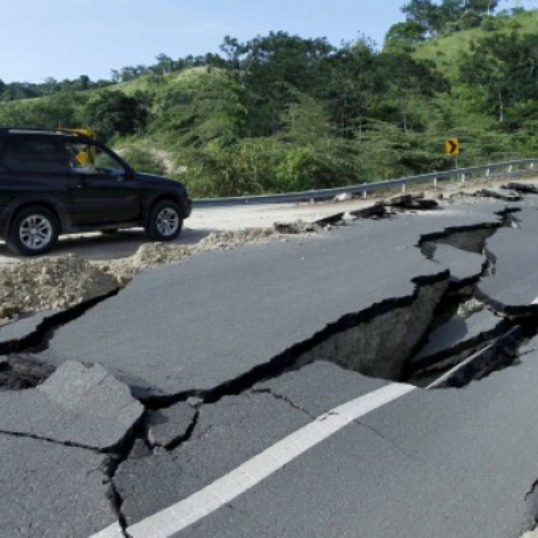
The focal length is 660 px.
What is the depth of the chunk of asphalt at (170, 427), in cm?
370.1
